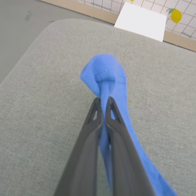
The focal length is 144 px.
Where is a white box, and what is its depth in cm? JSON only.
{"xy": [141, 20], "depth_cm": 66.2}
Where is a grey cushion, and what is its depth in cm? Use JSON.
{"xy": [27, 123], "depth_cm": 20.0}
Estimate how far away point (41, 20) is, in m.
0.822
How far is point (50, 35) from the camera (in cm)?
29.1
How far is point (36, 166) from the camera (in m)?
0.175
